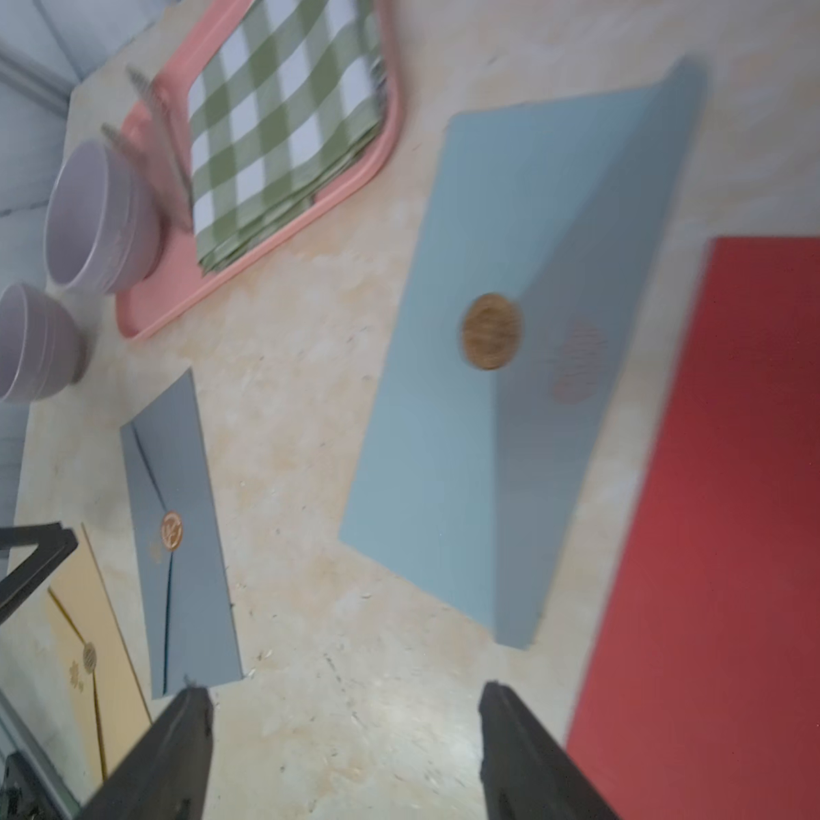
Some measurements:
Which side edge of the image is the envelope at x=555, y=183 not close to, right or left? Left.
Which vertical line of a 3x3 composition grid lies closer to the pink tray at x=149, y=305: left or right? Left.
